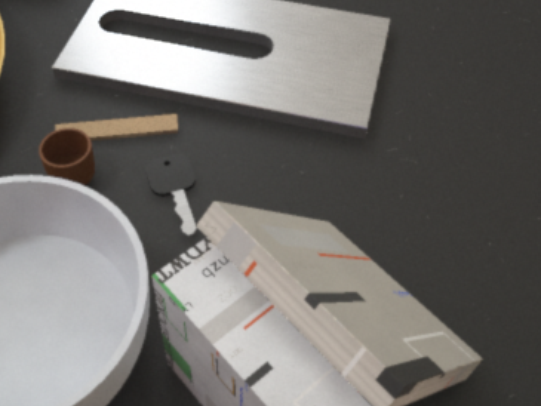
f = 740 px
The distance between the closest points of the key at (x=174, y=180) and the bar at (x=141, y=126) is 0.8 in.
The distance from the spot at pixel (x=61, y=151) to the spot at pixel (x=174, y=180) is 2.9 in.
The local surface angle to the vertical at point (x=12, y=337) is 90 degrees.
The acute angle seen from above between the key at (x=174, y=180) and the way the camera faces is 22 degrees.
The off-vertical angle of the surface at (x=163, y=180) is 90 degrees.
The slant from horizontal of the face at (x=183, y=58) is 0 degrees.
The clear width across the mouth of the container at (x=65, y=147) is 1.1 in.
